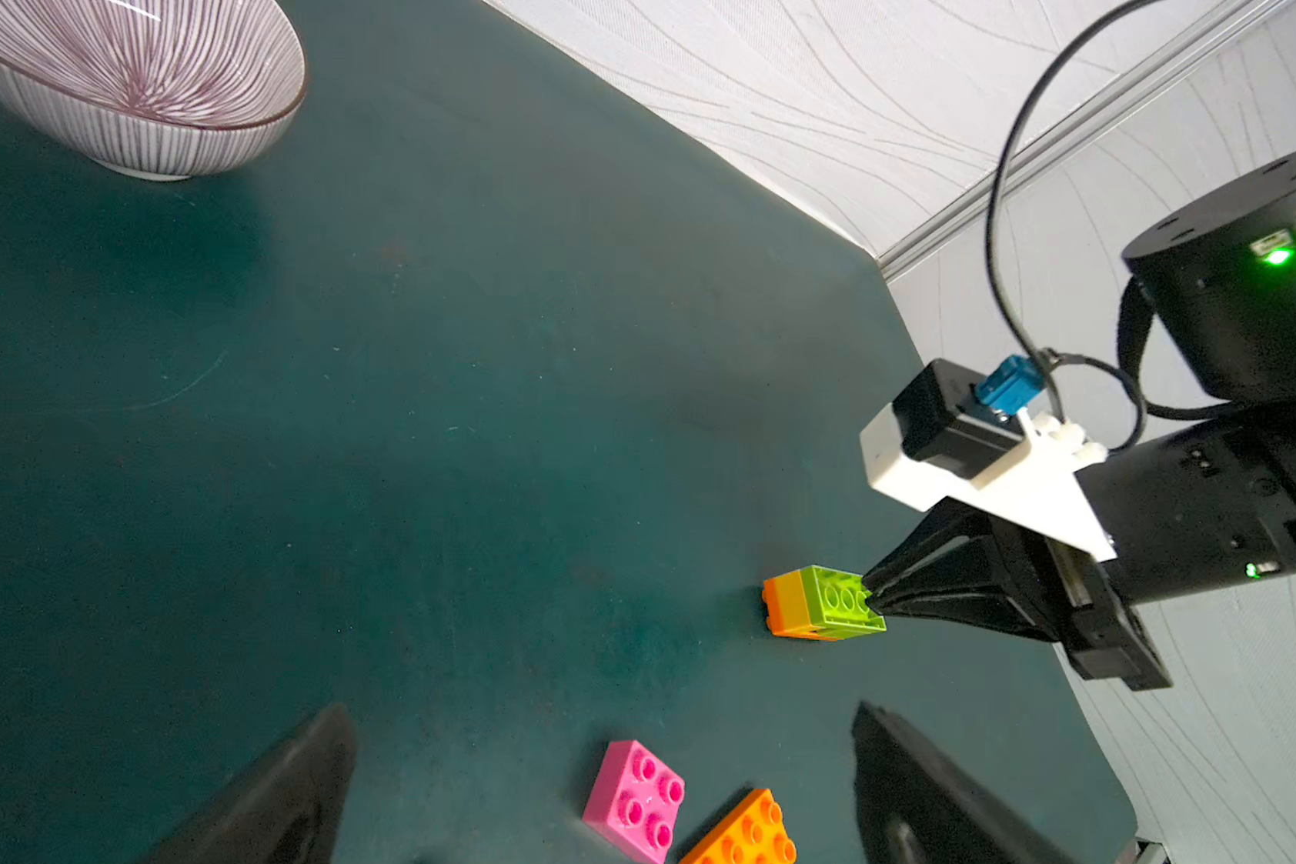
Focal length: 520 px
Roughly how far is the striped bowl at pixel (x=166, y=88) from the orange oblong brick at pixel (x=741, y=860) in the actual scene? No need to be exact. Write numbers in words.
sixteen inches
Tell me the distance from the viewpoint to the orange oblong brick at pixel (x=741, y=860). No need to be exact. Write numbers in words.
nine inches
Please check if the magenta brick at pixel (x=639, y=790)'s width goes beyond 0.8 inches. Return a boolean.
true
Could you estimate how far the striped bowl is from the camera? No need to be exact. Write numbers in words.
nine inches
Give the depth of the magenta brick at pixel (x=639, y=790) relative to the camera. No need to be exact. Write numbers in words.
eight inches
